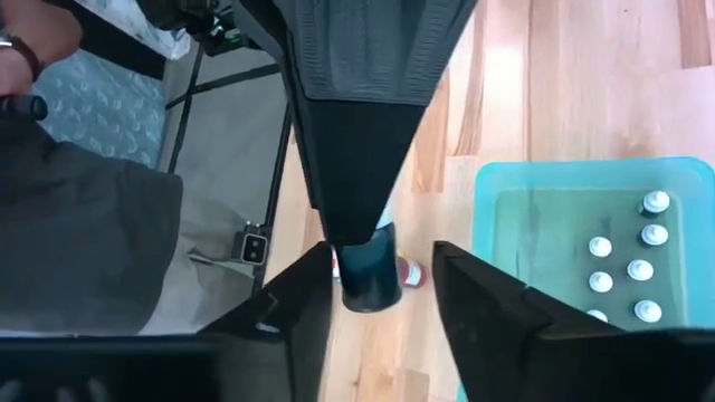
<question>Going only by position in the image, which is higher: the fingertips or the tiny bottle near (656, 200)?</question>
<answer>The tiny bottle near (656, 200)</answer>
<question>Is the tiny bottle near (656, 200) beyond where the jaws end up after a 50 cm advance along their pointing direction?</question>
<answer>No</answer>
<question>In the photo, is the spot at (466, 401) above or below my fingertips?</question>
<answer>Below</answer>
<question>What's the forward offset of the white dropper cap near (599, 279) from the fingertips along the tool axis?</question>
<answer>About 18.0 cm</answer>
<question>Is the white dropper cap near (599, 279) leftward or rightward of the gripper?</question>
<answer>Right</answer>
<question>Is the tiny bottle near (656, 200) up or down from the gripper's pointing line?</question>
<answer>Down</answer>
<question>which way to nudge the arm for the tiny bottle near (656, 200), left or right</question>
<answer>Right</answer>
